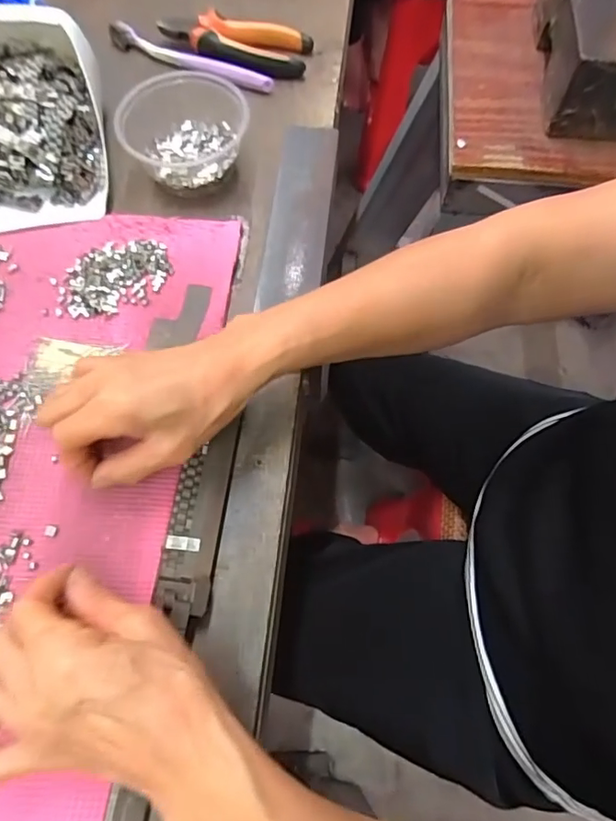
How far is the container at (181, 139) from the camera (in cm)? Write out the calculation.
Opposite edges: (113, 123), (249, 123)
True size across the line of sight ≈ 11.6 cm
Apparent size = 249 - 113 = 136 px
Focal length ≈ 520 px
Depth = focal length * true size / apparent size = 520 * 11.6 / 136 = 44.4 cm
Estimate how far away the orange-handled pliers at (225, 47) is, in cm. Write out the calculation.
Opposite edges: (157, 21), (305, 68)
True size across the line of sight ≈ 15.3 cm
Apparent size = sqrt((305 - 157)^2 + (68 - 21)^2) = 155 px
Depth = focal length * true size / apparent size = 520 * 15.3 / 155 = 51.3 cm
